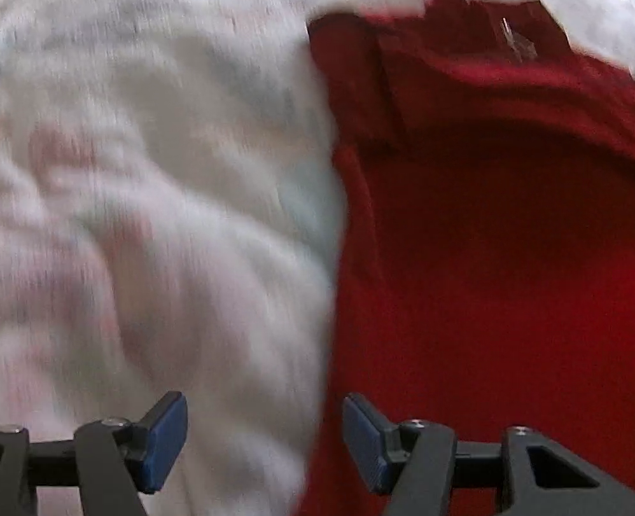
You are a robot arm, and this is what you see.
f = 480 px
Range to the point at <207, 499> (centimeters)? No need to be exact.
Roughly 17 cm
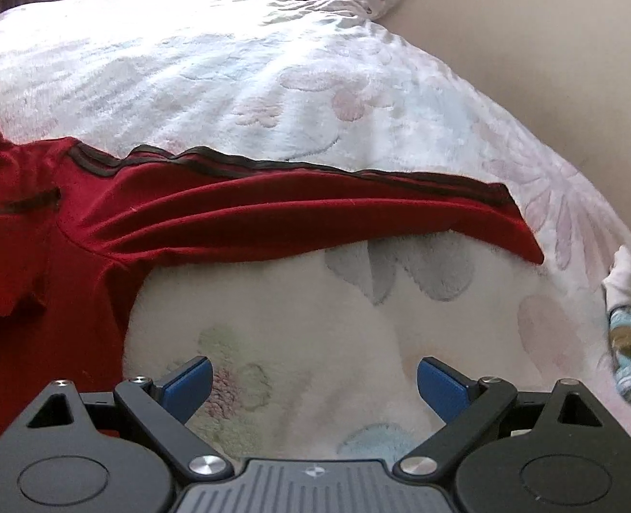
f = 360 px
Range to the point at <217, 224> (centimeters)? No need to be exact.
Roughly 21 cm
